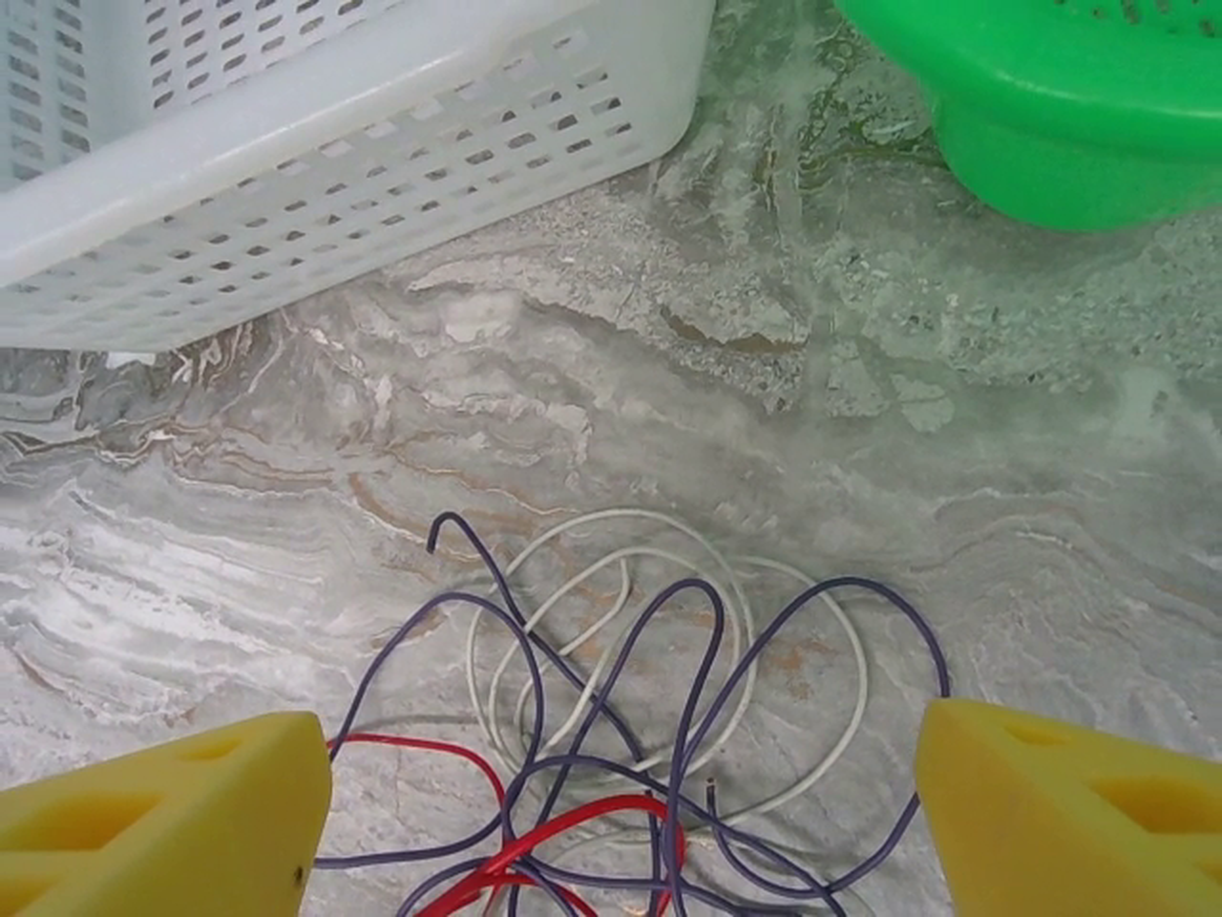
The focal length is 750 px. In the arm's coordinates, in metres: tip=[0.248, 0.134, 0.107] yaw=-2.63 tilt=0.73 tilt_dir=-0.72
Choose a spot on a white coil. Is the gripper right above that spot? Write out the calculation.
White coil: at (631, 554)
Going straight down, the gripper lands at: (732, 691)
Error right in the picture ≈ -0.024 m
Error up in the picture ≈ 0.034 m
Picture right, in the arm's axes = (cos(yaw), sin(yaw)) = (cos(-2.63), sin(-2.63)) = (-0.872, -0.490)
Picture up, in the arm's axes = (-sin(yaw), cos(yaw)) = (0.490, -0.872)
Move = error right · picture right + error up · picture up = -0.024 · (-0.872, -0.490) + 0.034 · (0.490, -0.872) = (0.038, -0.018) m
Target = tip + move = (0.248, 0.134) + (0.038, -0.018) = (0.286, 0.116) m
Length of the move = √(0.038² + (-0.018)²) = 0.042 m
Lined up (within 0.02 m)? 0.042 ≥ 0.02, so no
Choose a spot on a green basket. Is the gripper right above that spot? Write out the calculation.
Green basket: at (1051, 96)
Going straight down, the gripper lands at: (732, 691)
Error right in the picture ≈ 0.059 m
Error up in the picture ≈ 0.077 m
Picture right, in the arm's axes = (cos(yaw), sin(yaw)) = (cos(-2.63), sin(-2.63)) = (-0.872, -0.490)
Picture up, in the arm's axes = (-sin(yaw), cos(yaw)) = (0.490, -0.872)
Move = error right · picture right + error up · picture up = 0.059 · (-0.872, -0.490) + 0.077 · (0.490, -0.872) = (-0.014, -0.096) m
Target = tip + move = (0.248, 0.134) + (-0.014, -0.096) = (0.234, 0.038) m
Length of the move = √((-0.014)² + (-0.096)²) = 0.097 m
Lined up (within 0.02 m)? 0.097 ≥ 0.02, so no
